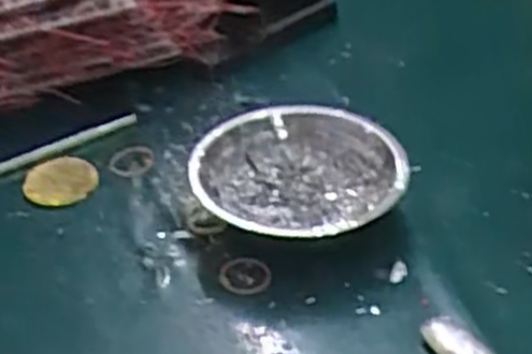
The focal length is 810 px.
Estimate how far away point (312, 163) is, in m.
0.468
